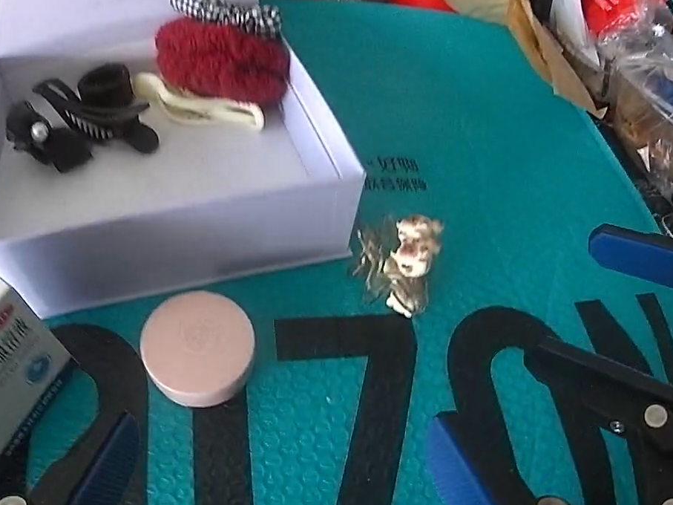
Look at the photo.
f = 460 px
Question: With +z pointing forward from the camera, does the cream clip near (209, 110) have the greater z coordinate compared with the round pink compact?
Answer: yes

Question: Which side, right or left, should the arm veer to deliberately nudge the round pink compact?
Answer: left

Question: Sharing only one half of the picture, left or right, which half would mostly leave out the round pink compact?
Answer: right

Question: If I poke the red fluffy scrunchie on its right side, will it slide toward the centre of the photo?
Answer: no

Question: Suppose one were moved onto the camera's line of sight to the other, both keeping their distances. Which of the round pink compact or the cream clip near (209, 110) would do the blocking?
Answer: the round pink compact

Question: If the cream clip near (209, 110) were nudged toward the picture's centre line, which way would it travel, left or right?
Answer: right

